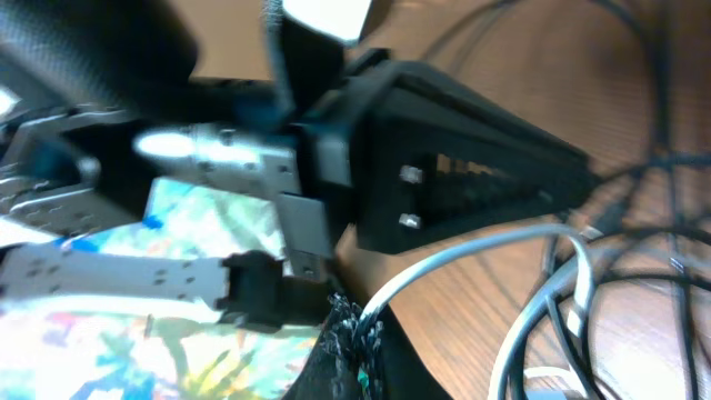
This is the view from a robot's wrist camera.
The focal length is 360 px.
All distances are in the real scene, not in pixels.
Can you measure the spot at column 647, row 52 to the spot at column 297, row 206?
About 253 mm
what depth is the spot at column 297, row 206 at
About 121 mm
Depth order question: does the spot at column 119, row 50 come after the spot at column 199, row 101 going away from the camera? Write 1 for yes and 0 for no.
0
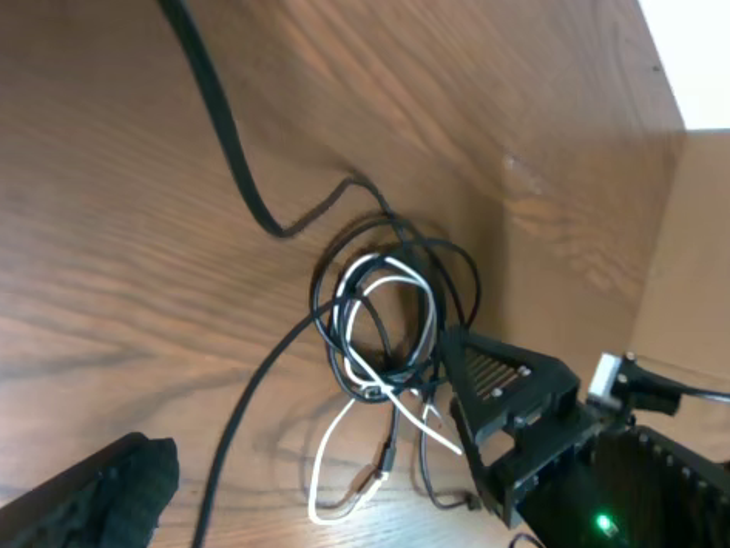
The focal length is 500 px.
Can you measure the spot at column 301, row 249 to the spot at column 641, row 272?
About 719 mm
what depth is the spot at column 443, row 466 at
About 482 mm
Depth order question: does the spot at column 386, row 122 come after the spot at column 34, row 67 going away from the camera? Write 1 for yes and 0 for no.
1
